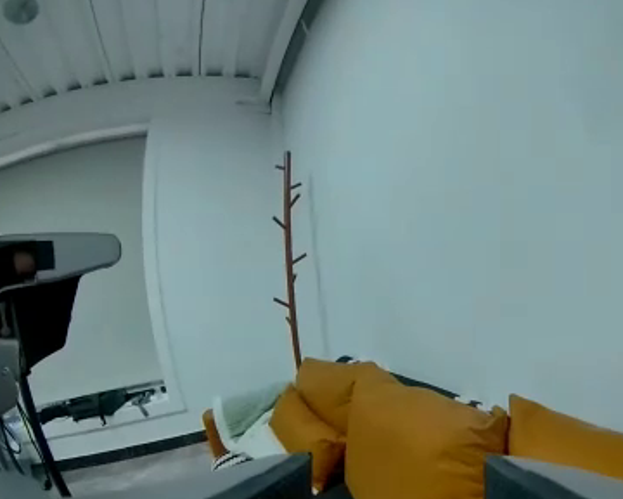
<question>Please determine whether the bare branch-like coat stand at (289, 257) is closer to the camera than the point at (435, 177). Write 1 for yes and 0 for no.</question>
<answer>0</answer>
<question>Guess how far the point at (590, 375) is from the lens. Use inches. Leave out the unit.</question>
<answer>9.3</answer>
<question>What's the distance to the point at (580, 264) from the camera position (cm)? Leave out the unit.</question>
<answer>28.6</answer>
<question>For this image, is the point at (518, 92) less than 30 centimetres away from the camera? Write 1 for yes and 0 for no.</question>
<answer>0</answer>
